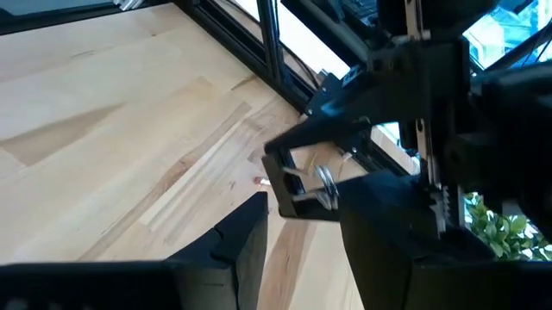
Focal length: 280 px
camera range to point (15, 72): 269 millimeters
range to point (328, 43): 775 millimeters
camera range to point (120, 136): 294 millimeters
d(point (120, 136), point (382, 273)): 301 millimeters
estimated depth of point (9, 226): 204 millimeters
